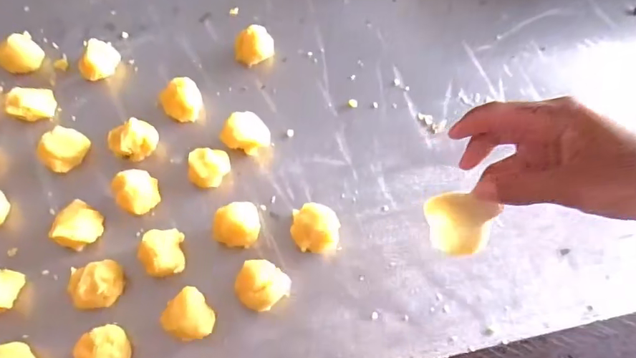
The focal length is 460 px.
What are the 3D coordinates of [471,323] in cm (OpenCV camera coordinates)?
(11.0, 10.3, 32.7)

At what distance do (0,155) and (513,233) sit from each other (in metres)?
0.421

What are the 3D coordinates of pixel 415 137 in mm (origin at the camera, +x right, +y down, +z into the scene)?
(84, -36, 395)

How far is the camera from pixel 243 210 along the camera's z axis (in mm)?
345

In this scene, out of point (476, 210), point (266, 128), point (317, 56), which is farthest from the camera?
point (317, 56)

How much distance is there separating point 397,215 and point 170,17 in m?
0.291

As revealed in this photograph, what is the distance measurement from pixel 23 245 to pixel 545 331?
1.270ft

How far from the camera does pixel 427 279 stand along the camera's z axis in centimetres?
34.0

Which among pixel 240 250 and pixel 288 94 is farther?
pixel 288 94

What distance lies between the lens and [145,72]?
0.418m

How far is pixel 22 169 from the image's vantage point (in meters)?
0.375

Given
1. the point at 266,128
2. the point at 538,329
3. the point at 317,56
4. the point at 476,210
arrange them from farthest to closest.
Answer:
the point at 317,56, the point at 266,128, the point at 538,329, the point at 476,210

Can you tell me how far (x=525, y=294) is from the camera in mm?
338

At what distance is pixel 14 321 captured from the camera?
0.318 m

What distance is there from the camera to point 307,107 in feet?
1.334

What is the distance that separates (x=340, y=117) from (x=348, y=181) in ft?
0.203

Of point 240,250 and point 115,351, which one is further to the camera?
point 240,250

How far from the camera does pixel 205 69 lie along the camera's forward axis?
0.422 m

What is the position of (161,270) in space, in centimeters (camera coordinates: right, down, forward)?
(-10.9, 6.4, 31.9)

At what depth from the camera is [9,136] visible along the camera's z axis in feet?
1.277

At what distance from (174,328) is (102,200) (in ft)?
0.426

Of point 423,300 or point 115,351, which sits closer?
point 115,351

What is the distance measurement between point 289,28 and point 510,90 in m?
0.213
